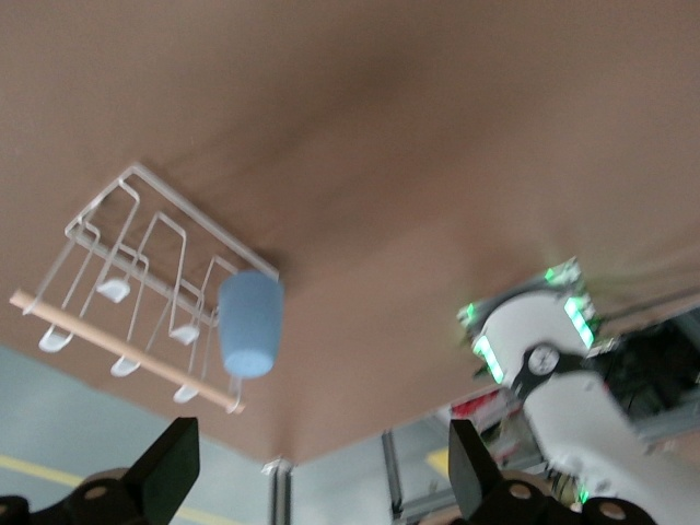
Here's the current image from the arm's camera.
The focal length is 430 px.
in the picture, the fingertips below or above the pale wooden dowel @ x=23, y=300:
below
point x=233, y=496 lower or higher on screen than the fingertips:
lower
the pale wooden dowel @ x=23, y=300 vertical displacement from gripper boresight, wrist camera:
up 20 mm
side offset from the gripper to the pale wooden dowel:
left 257 mm
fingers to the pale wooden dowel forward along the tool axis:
177 mm
